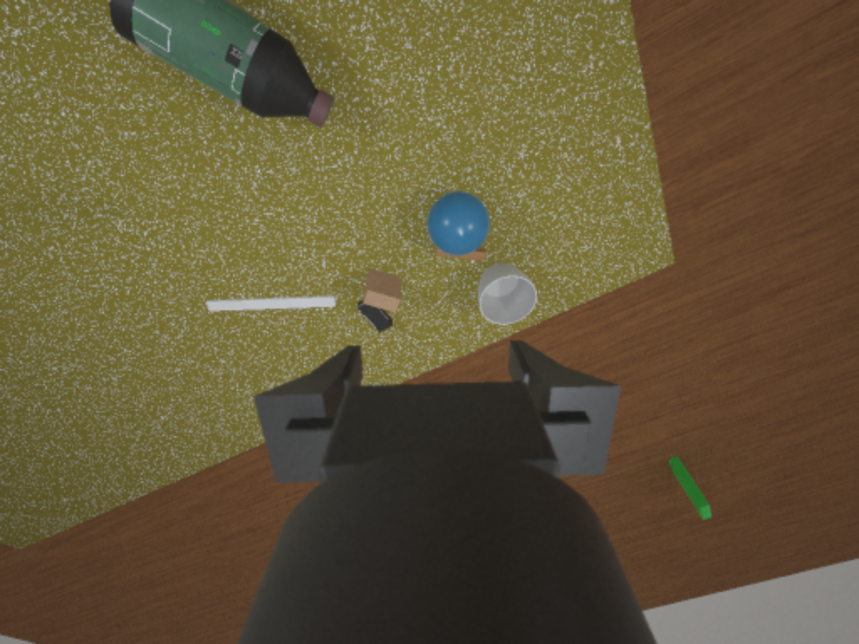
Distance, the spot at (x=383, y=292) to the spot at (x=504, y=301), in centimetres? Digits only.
16.9
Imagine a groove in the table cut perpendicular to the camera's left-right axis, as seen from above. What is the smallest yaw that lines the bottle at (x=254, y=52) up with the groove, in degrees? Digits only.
53
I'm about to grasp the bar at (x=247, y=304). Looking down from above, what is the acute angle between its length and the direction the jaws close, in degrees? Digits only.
2
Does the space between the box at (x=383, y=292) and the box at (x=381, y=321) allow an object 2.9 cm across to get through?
No
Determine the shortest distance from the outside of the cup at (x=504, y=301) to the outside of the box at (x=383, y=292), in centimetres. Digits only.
9.6
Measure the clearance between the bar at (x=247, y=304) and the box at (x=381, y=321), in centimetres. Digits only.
3.0
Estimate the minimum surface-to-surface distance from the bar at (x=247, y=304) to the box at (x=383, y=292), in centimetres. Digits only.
4.9
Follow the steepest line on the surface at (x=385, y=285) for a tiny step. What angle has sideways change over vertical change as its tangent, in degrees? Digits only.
1
